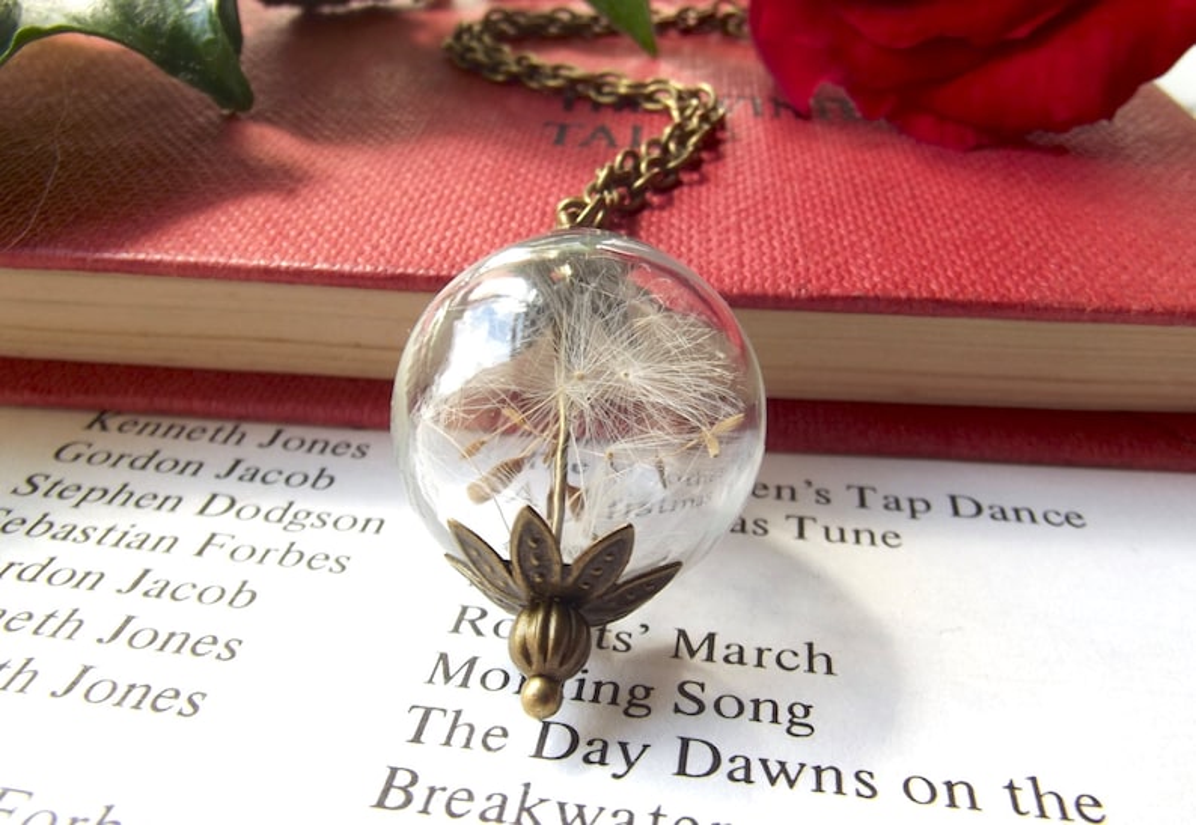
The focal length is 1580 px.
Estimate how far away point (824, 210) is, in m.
0.137
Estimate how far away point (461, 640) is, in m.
0.112
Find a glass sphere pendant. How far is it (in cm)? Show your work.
Location: (577, 437)
Edges: (541, 717), (600, 234)
Size in the image = sqrt((600 - 541)**2 + (717 - 234)**2) = 487 px
Actual size ~ 3.3 cm
Distance from the camera = focal length * actual size / size in the image = 1580 * 3.3 / 487 = 10.7 cm
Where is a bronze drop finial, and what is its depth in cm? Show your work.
Location: (553, 598)
Edges: (451, 529), (601, 625)
Size in the image = sqrt((601 - 451)**2 + (625 - 529)**2) = 178 px
Actual size ~ 1.2 cm
Distance from the camera = focal length * actual size / size in the image = 1580 * 1.2 / 178 = 10.7 cm
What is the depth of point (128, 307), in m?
0.133
